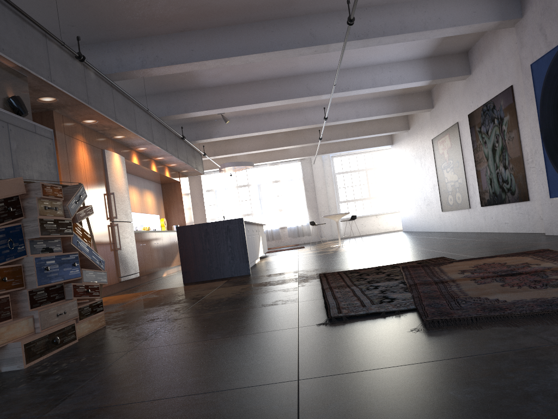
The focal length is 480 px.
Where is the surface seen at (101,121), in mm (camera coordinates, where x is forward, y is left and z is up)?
(7522, 3087, 1528)

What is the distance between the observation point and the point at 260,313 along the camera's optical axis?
12.8 feet

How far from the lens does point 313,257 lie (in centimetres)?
1029

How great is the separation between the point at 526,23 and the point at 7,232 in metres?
7.66

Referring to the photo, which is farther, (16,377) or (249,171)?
(249,171)

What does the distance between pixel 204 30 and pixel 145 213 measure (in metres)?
5.58

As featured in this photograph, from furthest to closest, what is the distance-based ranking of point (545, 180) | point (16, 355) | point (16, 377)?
1. point (545, 180)
2. point (16, 355)
3. point (16, 377)

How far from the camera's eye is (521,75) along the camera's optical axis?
837cm

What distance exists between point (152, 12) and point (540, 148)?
622 centimetres

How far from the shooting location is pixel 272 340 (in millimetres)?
2853

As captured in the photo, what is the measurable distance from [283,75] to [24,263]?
7.94 meters

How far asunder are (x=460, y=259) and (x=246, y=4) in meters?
4.66

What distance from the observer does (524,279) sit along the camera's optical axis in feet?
11.8

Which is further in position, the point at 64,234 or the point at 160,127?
the point at 160,127

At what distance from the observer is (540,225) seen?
8.42 m

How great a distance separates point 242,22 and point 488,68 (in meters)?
5.10

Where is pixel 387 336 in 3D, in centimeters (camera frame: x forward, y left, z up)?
(258, -47, -62)

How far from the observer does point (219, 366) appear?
244 cm

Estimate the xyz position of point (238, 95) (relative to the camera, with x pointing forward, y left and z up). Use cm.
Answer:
(1050, 133, 270)

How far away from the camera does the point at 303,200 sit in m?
21.8

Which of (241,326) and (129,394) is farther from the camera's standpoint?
(241,326)

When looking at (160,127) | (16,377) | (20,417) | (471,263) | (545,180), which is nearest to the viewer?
(20,417)

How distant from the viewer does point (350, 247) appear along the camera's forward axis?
1251 centimetres
